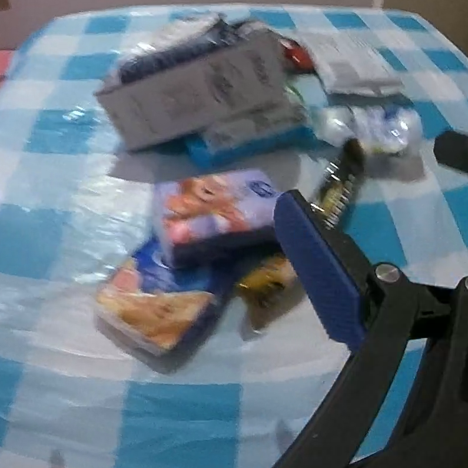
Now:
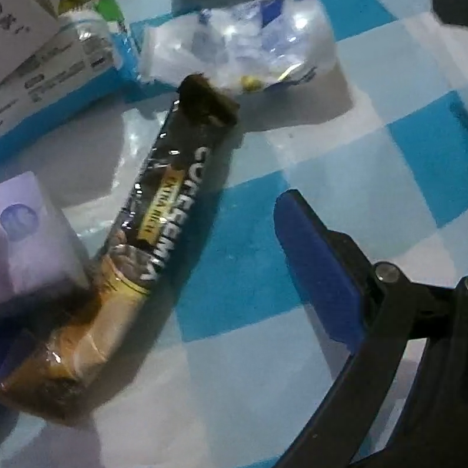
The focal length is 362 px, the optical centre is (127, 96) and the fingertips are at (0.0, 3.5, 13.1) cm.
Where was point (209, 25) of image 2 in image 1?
[354, 115]
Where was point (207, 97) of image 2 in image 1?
[356, 152]
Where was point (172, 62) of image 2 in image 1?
[338, 130]
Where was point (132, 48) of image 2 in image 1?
[310, 119]
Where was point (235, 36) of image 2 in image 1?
[369, 124]
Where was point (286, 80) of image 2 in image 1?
[396, 153]
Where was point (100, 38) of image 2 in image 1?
[300, 106]
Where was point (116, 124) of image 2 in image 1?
[294, 160]
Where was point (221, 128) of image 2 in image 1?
[358, 170]
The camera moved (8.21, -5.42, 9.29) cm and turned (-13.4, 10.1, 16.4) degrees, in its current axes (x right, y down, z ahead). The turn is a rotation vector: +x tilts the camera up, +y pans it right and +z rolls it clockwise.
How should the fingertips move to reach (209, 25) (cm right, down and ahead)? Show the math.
Match in image 1: (354, 115)
Lens distortion: too large to triangulate
Estimated depth ≈ 16.5 cm
Right of the camera ≈ 3.9 cm
Down from the camera ≈ -3.3 cm
From the fingertips = (right, down, depth) - fingertips = (3.9, -3.3, 16.5) - (0.0, 3.5, 13.1) = (3.9, -6.8, 3.4) cm
Is that point where the fingertips would close? no
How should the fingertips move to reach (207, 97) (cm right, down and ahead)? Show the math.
Match in image 1: (356, 152)
Lens distortion: noticeable, but triangulation still works here
With the camera's turn undone = (356, 152) rotated by (13.4, -10.1, -16.4) degrees = (272, 13)
Shift in y = 13 - 97 = -84 px
Pixels from centre = 13 - 96 = -83 px
Depth = (focal length · move down - pixels from centre · move ahead) / shift = (362 · (-5.42) - (-83) · 9.29) / (-84) = (-1962.04 - (-771.07)) / (-84) = -1190.97 / (-84) = 14.2 cm
Right of the camera = (x - centre x) · depth / focal length = (207 - 127) · 14.2 / 362 = 3.1 cm
Down from the camera = (y - centre y) · depth / focal length = (97 - 96) · 14.2 / 362 = 0.0 cm
From the fingertips = (right, down, depth) - fingertips = (3.1, 0.0, 14.2) - (0.0, 3.5, 13.1) = (3.1, -3.5, 1.1) cm
Is that point where the fingertips would close? no
